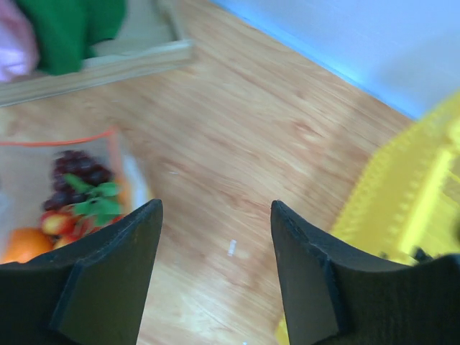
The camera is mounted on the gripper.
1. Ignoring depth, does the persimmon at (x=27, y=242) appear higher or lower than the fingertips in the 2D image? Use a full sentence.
In the 2D image, the persimmon at (x=27, y=242) appears lower than the fingertips.
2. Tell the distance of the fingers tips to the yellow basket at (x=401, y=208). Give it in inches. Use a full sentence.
The straight-line distance between the gripper tips and the yellow basket at (x=401, y=208) is 9.2 inches.
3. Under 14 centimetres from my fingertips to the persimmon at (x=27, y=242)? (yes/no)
no
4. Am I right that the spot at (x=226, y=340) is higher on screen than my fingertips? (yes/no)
No.
